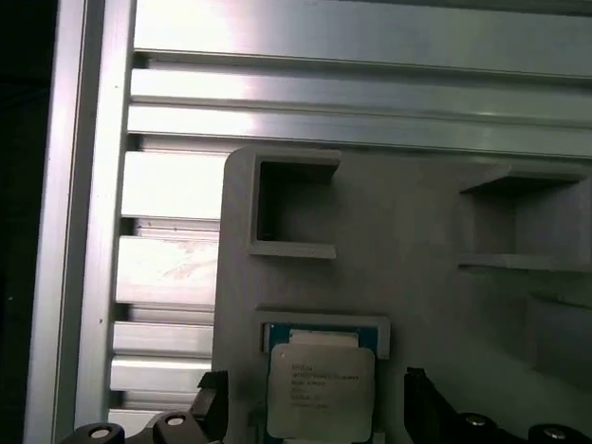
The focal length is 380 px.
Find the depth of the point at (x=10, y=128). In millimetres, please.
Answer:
992 millimetres
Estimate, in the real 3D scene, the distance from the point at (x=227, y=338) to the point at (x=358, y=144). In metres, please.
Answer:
0.108 metres
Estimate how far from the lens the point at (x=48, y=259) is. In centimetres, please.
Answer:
17.2 centimetres
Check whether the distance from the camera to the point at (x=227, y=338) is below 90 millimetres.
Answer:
No
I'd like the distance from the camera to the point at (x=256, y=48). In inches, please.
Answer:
7.1 inches
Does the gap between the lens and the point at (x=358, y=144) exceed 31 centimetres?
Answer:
No
